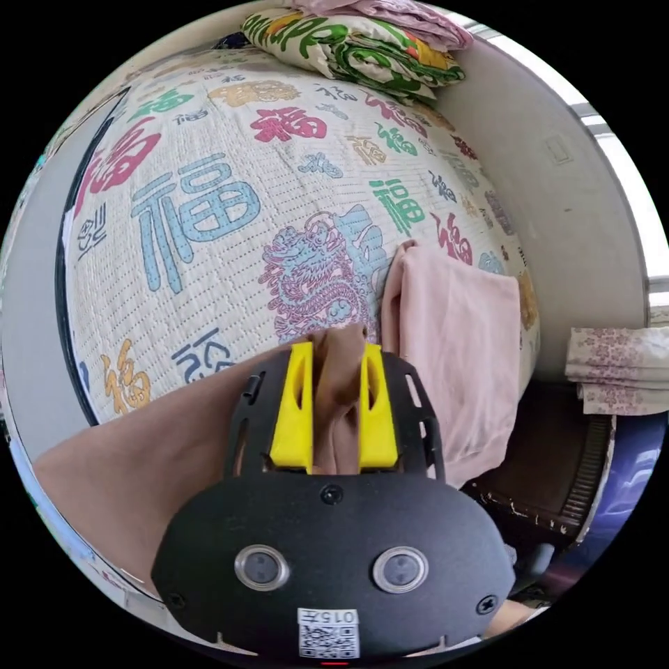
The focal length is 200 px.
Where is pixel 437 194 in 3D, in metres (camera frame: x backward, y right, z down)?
(-0.296, 0.202, -0.295)

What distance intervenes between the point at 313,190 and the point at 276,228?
74mm

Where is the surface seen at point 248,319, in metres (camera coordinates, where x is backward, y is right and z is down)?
(-0.164, -0.079, -0.020)

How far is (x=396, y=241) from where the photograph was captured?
239 mm

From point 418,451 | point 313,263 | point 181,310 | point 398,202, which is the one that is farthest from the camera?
point 398,202

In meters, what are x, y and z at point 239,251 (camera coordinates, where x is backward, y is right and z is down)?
(-0.162, -0.093, -0.085)

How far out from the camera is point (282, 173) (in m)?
0.177

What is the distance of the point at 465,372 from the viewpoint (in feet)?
0.736

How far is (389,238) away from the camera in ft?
0.765

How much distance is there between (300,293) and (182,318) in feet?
0.366

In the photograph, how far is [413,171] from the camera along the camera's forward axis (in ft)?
0.901

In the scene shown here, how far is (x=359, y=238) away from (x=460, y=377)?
0.214 m

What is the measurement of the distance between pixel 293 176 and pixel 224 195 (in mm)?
84

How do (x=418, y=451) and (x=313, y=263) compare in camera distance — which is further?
(x=313, y=263)

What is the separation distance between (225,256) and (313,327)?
0.362 ft

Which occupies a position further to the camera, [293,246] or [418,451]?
[293,246]

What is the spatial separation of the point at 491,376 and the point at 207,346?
0.373m

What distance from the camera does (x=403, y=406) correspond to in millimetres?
79

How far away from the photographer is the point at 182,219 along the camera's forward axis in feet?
0.453

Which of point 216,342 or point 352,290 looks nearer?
point 216,342

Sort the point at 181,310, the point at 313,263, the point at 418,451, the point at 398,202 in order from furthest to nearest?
the point at 398,202
the point at 313,263
the point at 181,310
the point at 418,451

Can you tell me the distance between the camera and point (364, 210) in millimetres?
219

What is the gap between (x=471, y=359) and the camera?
0.750 ft
